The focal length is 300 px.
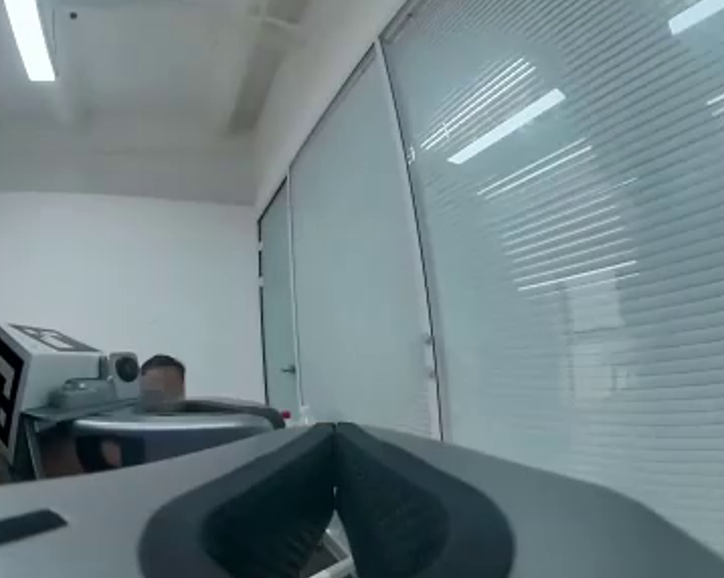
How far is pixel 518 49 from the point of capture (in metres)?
0.58

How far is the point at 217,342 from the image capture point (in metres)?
2.38

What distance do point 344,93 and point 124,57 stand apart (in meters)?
2.02

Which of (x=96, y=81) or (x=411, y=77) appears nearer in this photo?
(x=411, y=77)

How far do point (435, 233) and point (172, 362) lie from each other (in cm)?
112.2

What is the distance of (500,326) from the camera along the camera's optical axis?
696 millimetres

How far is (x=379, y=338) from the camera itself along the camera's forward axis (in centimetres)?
108.4

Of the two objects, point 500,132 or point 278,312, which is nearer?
point 500,132

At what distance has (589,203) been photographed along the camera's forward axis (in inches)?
20.11

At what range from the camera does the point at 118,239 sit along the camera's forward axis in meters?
2.12

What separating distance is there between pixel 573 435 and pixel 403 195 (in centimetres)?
79.2

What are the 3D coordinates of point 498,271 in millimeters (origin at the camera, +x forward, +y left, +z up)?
(698, -323, 38)

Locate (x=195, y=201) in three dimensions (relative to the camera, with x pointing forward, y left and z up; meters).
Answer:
(2.448, 1.502, 0.790)

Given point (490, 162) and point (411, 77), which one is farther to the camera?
point (411, 77)

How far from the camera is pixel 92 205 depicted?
6.649 ft

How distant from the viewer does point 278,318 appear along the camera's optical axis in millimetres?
2115

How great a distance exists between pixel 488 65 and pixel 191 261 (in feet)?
8.24

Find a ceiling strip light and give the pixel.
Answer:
(25, 23)
